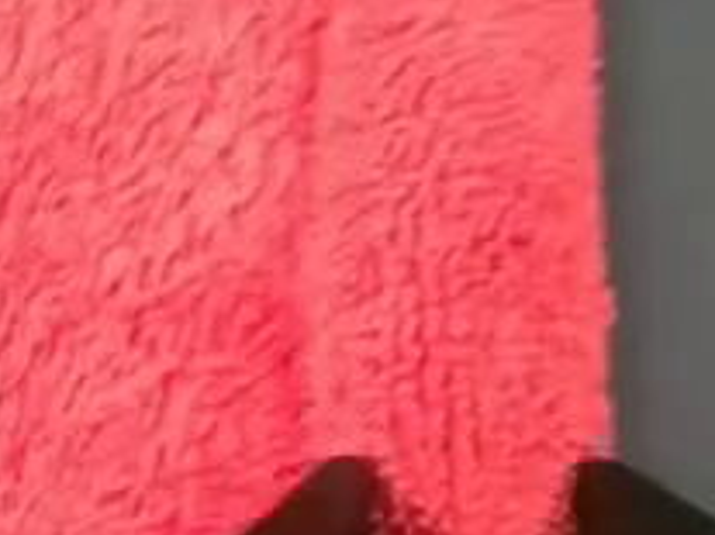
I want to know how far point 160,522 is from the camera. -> 11.7 cm from the camera.
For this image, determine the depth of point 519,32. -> The camera is 12.0 cm from point 519,32.
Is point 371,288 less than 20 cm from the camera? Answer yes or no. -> yes
